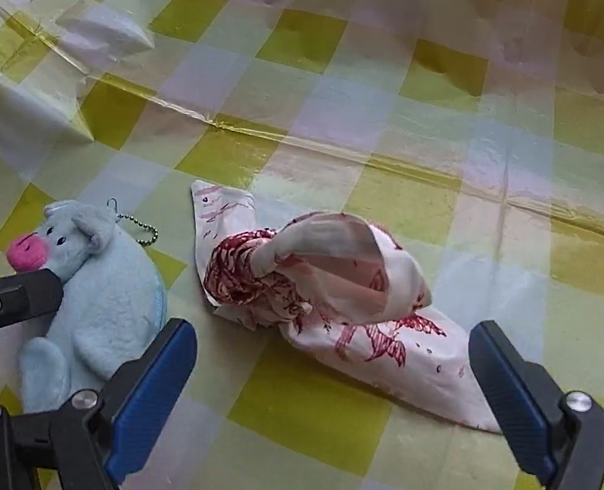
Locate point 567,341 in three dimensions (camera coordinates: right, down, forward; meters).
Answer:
(0.116, 0.046, 0.133)

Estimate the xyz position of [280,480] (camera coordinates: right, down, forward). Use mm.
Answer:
(-10, 85, 117)

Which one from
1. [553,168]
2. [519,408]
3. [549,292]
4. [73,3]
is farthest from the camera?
[73,3]

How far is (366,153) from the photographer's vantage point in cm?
21.8

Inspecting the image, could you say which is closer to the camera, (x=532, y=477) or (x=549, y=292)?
(x=532, y=477)

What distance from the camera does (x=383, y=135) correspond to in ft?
0.734

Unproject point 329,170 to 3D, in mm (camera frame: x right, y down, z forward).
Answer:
(16, -42, 212)

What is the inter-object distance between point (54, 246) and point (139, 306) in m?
0.055

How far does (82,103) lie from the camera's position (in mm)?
248

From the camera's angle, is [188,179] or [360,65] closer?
[188,179]

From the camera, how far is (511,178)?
0.194m

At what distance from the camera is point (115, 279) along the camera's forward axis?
149 millimetres

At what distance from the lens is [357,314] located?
0.097 metres

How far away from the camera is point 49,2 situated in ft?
0.731

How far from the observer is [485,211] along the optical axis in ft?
0.603

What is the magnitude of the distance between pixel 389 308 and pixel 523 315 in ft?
0.308

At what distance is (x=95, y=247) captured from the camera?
0.153 metres

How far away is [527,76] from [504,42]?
32 mm

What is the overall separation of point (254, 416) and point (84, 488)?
9.2 centimetres

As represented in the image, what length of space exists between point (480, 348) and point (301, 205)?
12.4cm

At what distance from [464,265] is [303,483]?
0.119 m

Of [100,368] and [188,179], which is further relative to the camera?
[188,179]

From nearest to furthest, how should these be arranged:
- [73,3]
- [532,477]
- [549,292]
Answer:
[532,477]
[549,292]
[73,3]
